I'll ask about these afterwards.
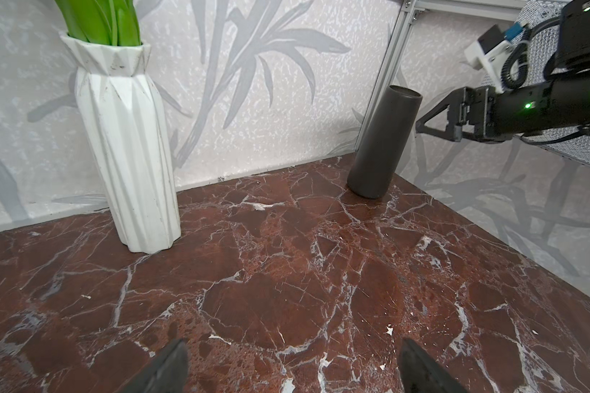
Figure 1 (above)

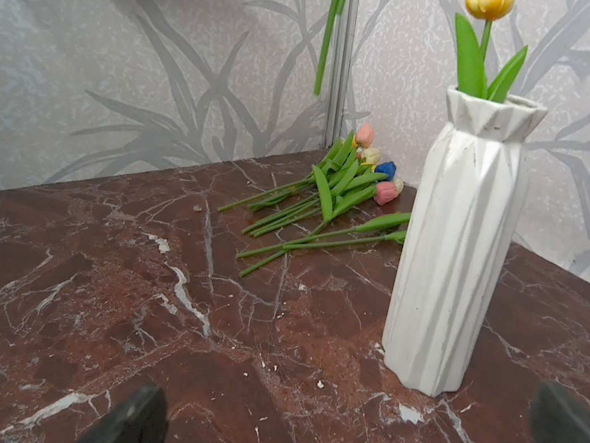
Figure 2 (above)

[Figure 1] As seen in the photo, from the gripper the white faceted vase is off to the left.
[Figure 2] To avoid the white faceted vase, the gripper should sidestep left.
